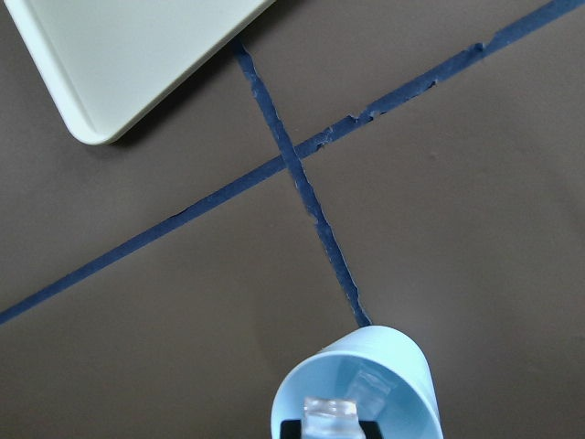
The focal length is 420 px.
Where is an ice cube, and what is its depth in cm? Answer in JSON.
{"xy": [329, 412], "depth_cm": 14.5}
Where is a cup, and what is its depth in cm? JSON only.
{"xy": [402, 366], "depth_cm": 18.7}
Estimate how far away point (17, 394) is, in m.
0.380
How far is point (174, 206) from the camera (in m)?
0.314
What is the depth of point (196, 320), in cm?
31.0
